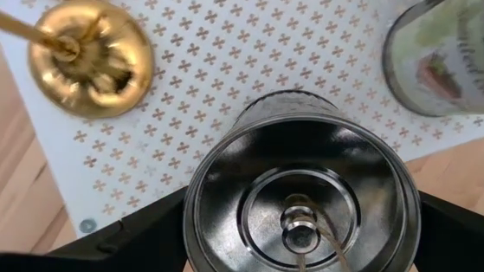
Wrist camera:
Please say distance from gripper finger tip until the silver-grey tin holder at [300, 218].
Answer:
2.9cm.
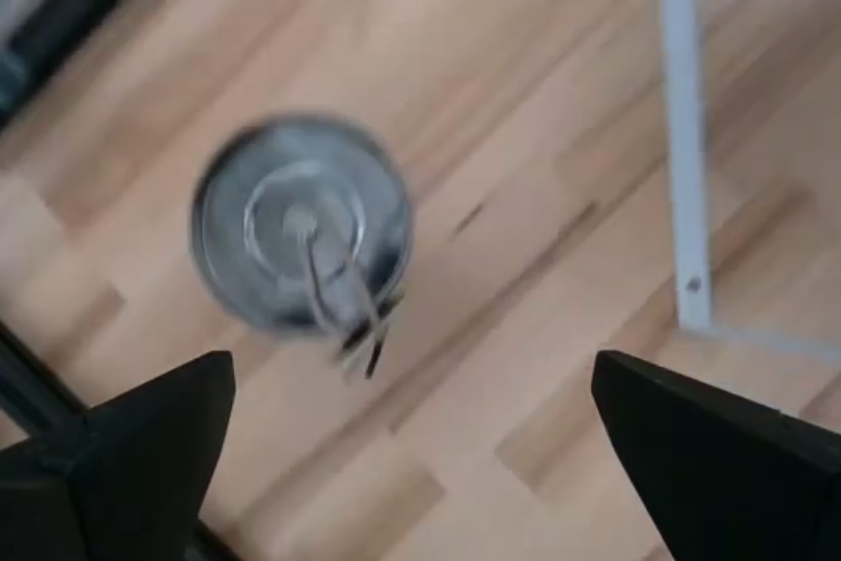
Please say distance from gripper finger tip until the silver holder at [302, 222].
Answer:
8.3cm.
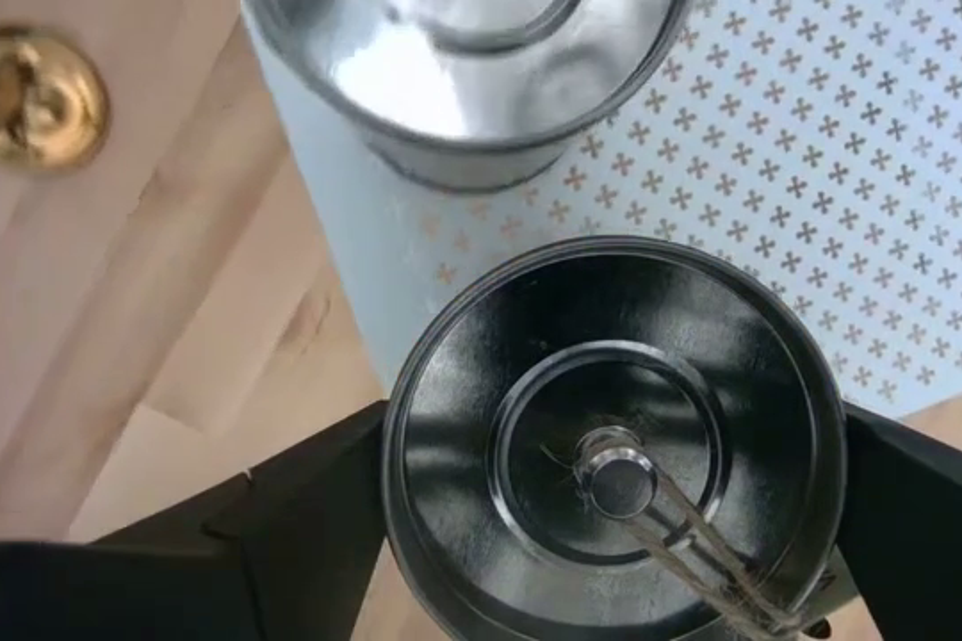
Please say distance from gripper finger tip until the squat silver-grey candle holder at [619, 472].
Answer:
2.3cm.
